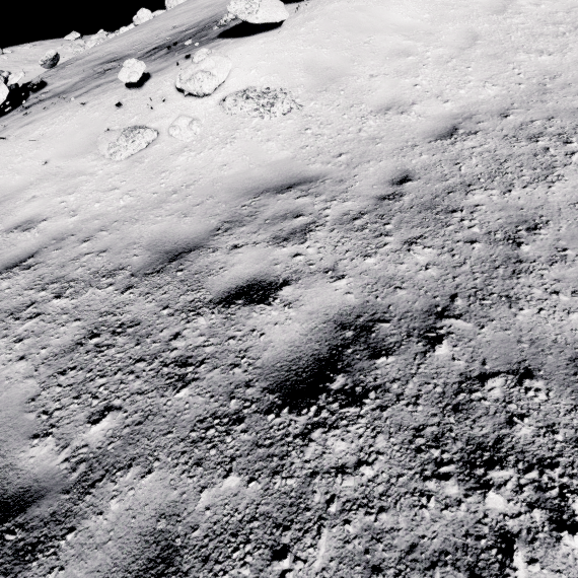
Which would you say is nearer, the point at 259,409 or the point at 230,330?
the point at 259,409

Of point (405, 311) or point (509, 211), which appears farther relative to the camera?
point (509, 211)

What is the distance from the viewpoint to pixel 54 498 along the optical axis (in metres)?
1.83

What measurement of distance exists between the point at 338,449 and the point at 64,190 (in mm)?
5737

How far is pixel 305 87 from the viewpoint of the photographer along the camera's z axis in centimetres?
550

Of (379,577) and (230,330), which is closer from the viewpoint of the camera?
(379,577)

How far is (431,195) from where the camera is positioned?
3.51m

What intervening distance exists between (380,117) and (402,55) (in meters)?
1.59

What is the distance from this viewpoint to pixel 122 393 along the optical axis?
229 centimetres

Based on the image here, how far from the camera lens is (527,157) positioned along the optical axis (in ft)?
12.2

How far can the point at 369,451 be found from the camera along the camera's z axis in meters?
1.72

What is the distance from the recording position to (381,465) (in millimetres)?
1659

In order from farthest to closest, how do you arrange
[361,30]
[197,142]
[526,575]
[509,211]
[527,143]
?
[361,30]
[197,142]
[527,143]
[509,211]
[526,575]

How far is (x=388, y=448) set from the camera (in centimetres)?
172

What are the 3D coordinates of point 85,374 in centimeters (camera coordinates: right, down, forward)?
(-159, 67, 247)

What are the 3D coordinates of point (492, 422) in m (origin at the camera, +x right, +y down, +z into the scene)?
(1.08, 0.71, 1.73)

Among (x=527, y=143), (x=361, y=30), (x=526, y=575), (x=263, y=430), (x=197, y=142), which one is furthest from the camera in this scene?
(x=361, y=30)

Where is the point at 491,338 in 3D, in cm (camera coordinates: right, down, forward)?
(131, 32, 212)

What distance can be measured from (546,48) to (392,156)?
13.5 ft

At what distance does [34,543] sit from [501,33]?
29.4ft

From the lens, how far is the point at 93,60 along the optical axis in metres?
10.3

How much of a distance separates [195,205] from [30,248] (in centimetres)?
225

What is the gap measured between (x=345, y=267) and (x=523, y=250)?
1.43 m
